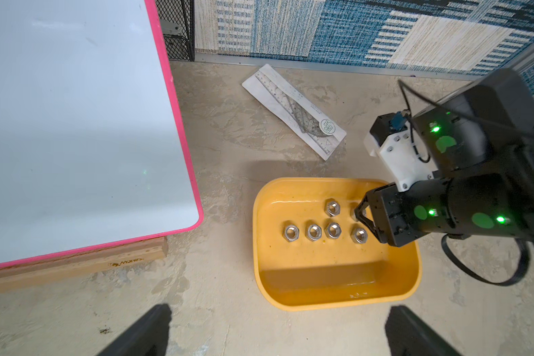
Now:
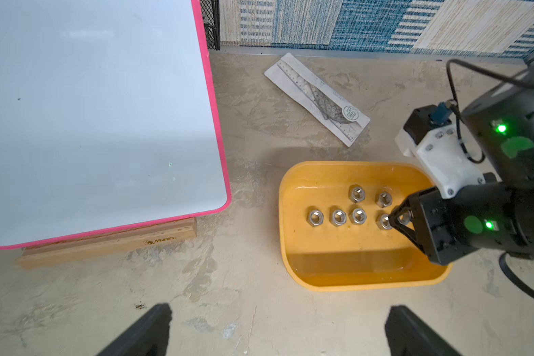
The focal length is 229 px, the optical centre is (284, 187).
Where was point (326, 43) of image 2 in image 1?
[305, 55]
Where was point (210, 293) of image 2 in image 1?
[182, 313]
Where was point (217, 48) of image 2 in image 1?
[191, 57]
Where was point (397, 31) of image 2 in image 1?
[373, 46]
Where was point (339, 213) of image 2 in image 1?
[314, 228]
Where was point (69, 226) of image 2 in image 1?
[23, 250]
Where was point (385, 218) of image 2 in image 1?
[359, 231]
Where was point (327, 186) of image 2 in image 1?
[303, 200]
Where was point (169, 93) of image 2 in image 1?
[131, 117]
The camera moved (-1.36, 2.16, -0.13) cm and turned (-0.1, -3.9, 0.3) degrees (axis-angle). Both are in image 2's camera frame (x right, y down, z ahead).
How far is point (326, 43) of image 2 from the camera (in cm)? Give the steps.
Same point in image 1: (305, 55)
Lens distortion: small, but non-square pixels can throw off triangulation
Estimated depth ≈ 49.9 cm
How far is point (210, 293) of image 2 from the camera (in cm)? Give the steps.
Same point in image 1: (182, 313)
Lens distortion: small, but non-square pixels can throw off triangulation
Estimated depth ≈ 31.7 cm
